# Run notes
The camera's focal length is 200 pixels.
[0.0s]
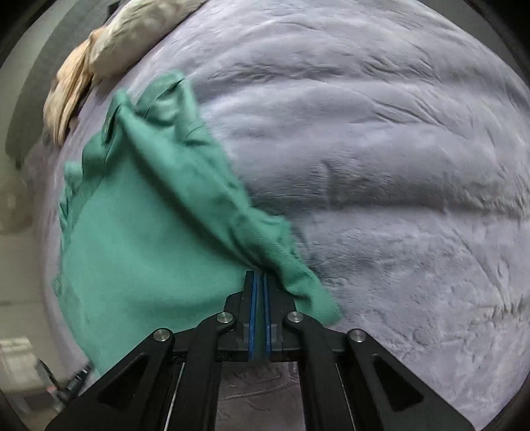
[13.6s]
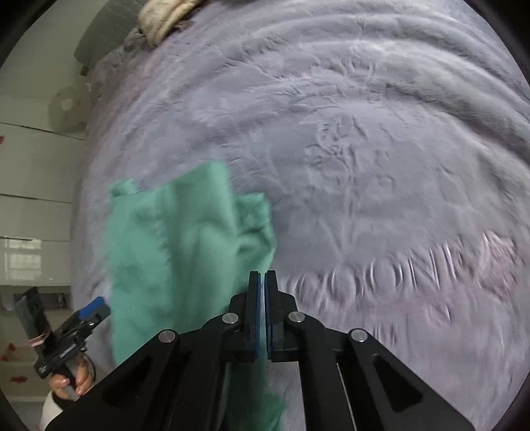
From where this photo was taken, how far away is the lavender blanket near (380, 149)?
11.7 centimeters
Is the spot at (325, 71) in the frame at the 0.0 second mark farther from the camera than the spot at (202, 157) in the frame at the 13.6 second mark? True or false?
False
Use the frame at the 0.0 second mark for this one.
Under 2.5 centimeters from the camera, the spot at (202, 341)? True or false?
False
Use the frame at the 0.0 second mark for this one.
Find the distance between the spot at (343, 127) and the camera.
10.0 centimeters
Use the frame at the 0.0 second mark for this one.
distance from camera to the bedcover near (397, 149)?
8.7 centimeters
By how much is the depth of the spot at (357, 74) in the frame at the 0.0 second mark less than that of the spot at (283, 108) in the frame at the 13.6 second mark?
6.0 centimeters
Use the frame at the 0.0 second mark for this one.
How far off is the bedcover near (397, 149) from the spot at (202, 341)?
12.8 centimeters
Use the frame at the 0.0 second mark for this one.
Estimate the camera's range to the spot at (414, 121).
8.2 centimeters
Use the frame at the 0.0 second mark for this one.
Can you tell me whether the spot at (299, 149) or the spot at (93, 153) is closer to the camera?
The spot at (299, 149)
